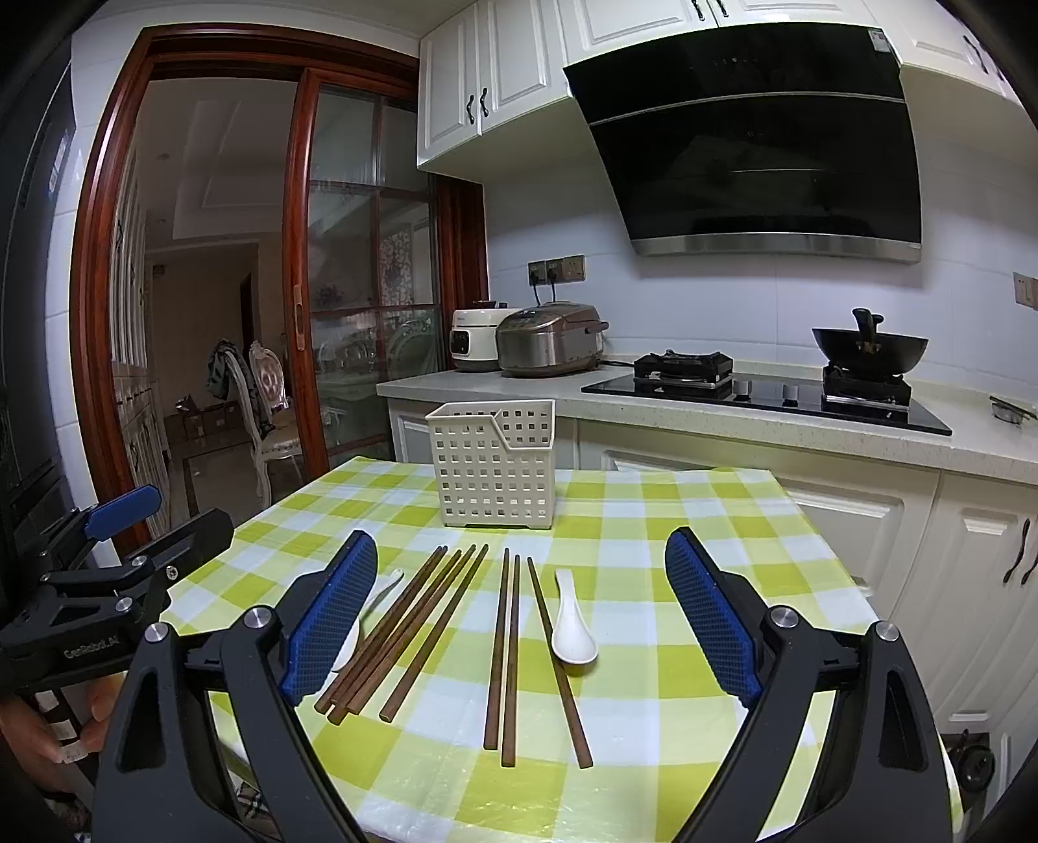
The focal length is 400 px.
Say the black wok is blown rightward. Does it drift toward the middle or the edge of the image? the edge
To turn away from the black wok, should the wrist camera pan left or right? left
